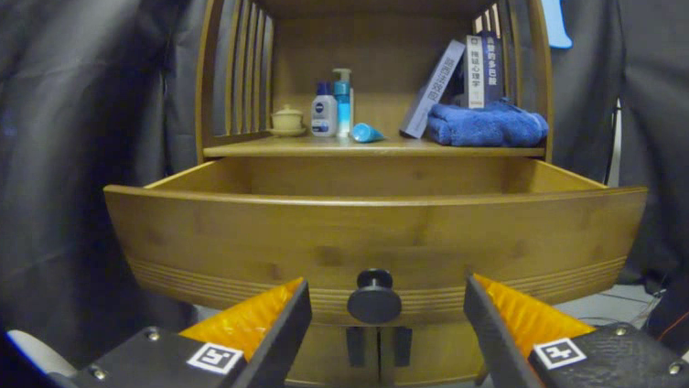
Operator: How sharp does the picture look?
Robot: The picture is a little soft, but the main objects are still easy to make out.
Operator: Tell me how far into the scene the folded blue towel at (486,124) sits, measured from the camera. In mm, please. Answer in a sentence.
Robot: In camera coordinates, the folded blue towel at (486,124) has a depth of 367mm.
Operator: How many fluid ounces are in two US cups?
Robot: 16 fluid ounces
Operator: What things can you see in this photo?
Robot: There is a wooden cabinet with a drawer, some books, a blue towel, a few bottles, a blue tube, a lidded cup and two gripper fingers.
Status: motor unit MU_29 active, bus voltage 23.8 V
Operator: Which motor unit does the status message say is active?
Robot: The active motor unit is MU_29.
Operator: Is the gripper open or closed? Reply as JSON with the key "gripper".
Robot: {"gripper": "open"}
